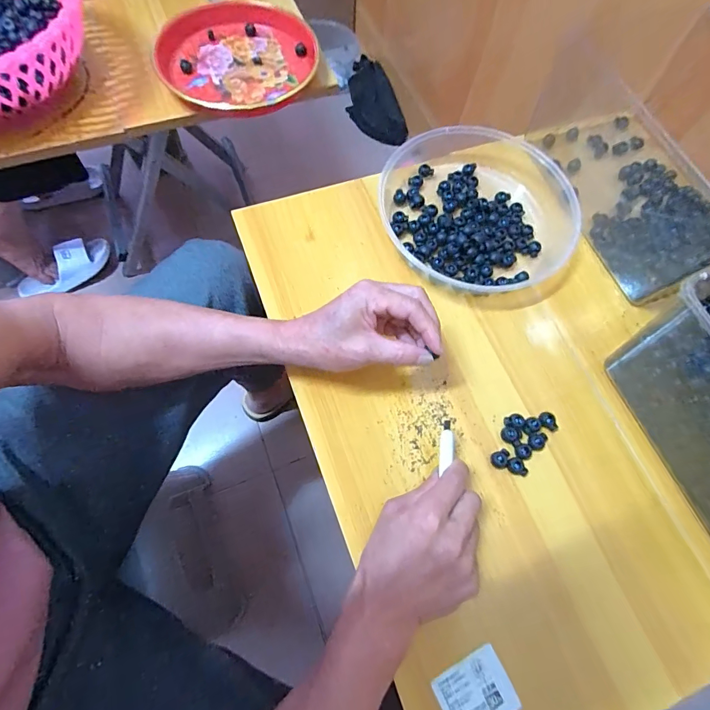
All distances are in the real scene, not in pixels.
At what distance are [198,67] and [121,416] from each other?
492mm

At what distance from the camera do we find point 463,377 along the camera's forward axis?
1.392ft

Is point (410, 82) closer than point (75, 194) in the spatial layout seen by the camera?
No

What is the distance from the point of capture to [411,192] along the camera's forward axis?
0.49 m

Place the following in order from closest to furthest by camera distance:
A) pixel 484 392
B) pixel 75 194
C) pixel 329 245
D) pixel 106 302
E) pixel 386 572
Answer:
pixel 386 572, pixel 106 302, pixel 484 392, pixel 329 245, pixel 75 194

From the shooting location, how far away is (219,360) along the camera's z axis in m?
0.37

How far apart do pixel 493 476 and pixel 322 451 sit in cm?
16.8

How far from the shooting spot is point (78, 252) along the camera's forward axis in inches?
38.26

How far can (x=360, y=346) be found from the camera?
33.7cm

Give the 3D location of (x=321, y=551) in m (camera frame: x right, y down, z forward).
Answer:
(-0.066, 0.393, 0.802)

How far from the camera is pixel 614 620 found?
34.6 centimetres

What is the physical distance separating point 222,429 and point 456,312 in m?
0.66

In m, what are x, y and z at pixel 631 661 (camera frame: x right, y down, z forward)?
(0.229, 0.255, 0.334)

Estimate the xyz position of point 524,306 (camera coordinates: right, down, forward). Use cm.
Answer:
(19.3, -5.5, 45.8)

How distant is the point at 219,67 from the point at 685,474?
75.5 centimetres

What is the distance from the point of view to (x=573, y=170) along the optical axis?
1.755ft

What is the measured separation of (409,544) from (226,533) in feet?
2.06

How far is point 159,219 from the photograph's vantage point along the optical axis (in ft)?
2.93

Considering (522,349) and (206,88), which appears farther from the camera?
(206,88)

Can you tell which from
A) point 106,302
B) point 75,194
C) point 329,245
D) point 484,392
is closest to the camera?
point 106,302

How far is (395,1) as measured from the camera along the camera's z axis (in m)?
1.26

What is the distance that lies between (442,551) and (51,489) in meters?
0.39
